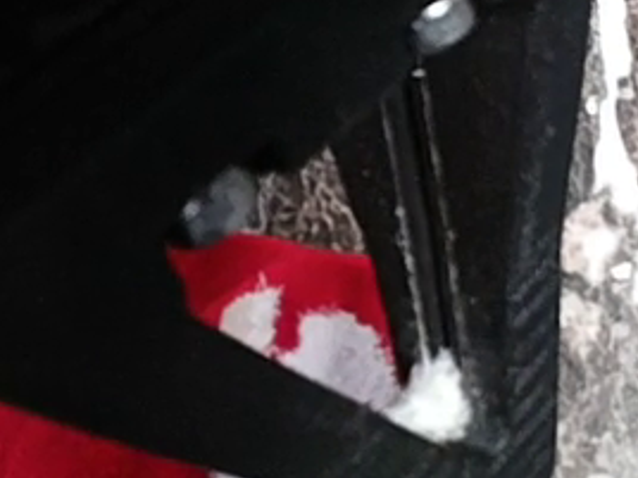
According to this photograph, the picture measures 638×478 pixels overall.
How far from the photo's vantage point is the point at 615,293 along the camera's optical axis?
13.3cm

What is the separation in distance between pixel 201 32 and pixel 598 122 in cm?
11.5

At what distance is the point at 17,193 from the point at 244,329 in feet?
0.301

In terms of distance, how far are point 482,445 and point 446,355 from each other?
11mm

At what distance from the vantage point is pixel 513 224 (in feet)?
0.234

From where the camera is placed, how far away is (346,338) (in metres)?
0.124

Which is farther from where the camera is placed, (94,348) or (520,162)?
(520,162)

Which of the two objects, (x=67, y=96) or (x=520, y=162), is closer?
(x=67, y=96)

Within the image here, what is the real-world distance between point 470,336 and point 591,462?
6.0 centimetres

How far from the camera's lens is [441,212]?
0.073 meters

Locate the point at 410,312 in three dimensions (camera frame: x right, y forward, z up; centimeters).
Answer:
(1.0, 8.6, -0.8)

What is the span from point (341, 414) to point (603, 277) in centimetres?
8.3

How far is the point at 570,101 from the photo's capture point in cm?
6.8

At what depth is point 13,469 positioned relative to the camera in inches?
5.20

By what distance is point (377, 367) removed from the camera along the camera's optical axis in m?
0.120

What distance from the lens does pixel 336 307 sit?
127 mm

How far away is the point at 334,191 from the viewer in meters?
0.146

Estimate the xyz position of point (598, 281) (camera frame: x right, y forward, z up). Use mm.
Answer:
(48, 134, -7)

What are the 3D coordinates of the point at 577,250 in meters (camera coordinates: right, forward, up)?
(0.044, 0.136, -0.002)
